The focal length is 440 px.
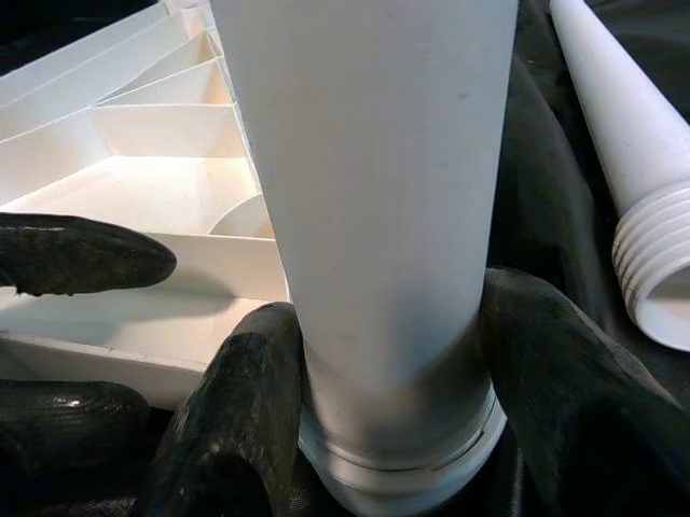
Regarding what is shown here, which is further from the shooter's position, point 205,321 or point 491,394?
point 205,321

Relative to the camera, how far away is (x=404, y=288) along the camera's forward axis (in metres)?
0.066

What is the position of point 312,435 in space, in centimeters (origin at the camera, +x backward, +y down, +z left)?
(-9.2, 3.9, 0.7)

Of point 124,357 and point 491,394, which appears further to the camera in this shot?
point 124,357

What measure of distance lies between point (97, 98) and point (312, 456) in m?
0.266

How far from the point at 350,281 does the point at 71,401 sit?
7.9 centimetres

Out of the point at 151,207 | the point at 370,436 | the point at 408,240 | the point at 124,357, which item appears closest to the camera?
the point at 408,240

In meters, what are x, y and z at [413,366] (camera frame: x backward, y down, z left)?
(-0.076, 0.020, -0.012)

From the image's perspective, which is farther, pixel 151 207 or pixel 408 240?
pixel 151 207

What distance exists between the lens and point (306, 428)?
0.303ft

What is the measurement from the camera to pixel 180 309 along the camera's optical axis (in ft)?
0.539

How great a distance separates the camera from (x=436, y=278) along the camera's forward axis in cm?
6.7

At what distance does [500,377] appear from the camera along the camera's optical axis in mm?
73

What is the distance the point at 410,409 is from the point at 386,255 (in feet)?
0.114

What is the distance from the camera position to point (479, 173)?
61 mm

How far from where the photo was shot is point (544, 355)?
6.4 centimetres

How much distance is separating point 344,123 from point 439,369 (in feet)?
0.154

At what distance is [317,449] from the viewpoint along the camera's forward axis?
0.303 ft

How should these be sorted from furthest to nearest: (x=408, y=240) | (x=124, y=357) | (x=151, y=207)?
(x=151, y=207) → (x=124, y=357) → (x=408, y=240)

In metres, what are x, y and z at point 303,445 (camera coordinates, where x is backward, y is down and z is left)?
(-0.095, 0.042, 0.010)

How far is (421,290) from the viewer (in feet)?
0.221

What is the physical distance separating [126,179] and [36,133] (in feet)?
0.153

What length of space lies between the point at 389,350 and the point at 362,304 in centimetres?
1.1
